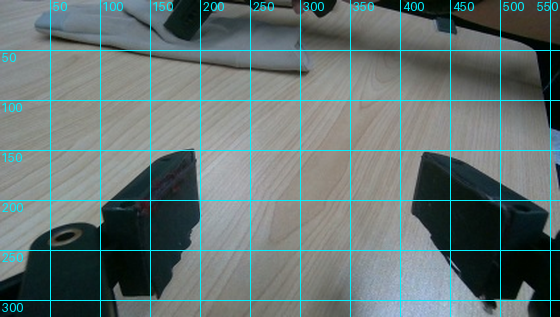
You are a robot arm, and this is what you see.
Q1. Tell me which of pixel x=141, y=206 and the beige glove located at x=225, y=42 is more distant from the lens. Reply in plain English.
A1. The beige glove located at x=225, y=42, I'd say.

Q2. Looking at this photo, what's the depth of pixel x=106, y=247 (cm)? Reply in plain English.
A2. I'd estimate 6.5 centimetres.

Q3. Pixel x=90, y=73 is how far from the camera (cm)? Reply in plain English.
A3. About 22.1 centimetres from the camera.

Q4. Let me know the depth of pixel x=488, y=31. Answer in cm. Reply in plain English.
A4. About 35.3 centimetres.

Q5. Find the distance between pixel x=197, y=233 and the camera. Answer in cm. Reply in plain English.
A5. I'd estimate 13.3 centimetres.

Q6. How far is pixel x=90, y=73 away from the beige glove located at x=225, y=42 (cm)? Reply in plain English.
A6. Approximately 11.1 centimetres.

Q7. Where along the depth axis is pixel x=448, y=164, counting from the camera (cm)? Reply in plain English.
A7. 8.5 centimetres, roughly.

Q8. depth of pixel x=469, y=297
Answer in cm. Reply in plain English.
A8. I'd say 12.1 centimetres.

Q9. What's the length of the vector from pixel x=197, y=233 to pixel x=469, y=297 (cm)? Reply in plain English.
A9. 12.2 centimetres

